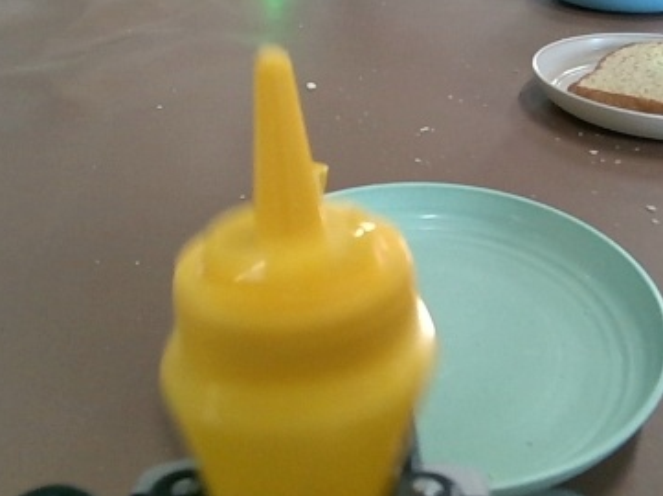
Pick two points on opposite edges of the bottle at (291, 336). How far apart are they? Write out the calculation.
Actual span: about 4.1 cm
Edge pixels: (172, 302), (427, 376)
Apparent span = sqrt((427 - 172)^2 + (376 - 302)^2) = 266 px
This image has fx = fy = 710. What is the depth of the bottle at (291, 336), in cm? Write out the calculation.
Depth = focal length * actual span / apparent span = 710 * 4.1 / 266 = 10.9 cm
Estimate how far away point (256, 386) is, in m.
0.10
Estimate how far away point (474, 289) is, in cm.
33.8
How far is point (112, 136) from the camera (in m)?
0.51
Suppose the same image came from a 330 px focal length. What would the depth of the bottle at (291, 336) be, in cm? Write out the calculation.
Depth = focal length * actual span / apparent span = 330 * 4.1 / 266 = 5.1 cm
